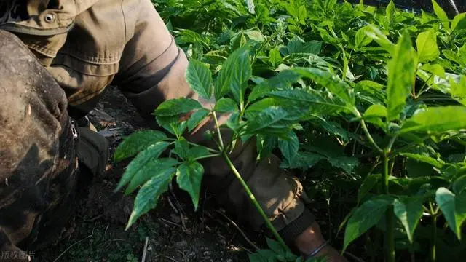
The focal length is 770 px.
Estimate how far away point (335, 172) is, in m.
1.779
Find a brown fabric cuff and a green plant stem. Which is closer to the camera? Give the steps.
Brown fabric cuff: at (297, 227), depth ≈ 173.0 cm
Green plant stem: at (255, 202), depth ≈ 150.9 cm
Compare the depths: 150.9 < 173.0
Closer to the camera: green plant stem
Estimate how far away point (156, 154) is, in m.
1.385
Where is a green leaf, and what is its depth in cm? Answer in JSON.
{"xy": [400, 76], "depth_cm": 121.3}
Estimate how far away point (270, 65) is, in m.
1.862
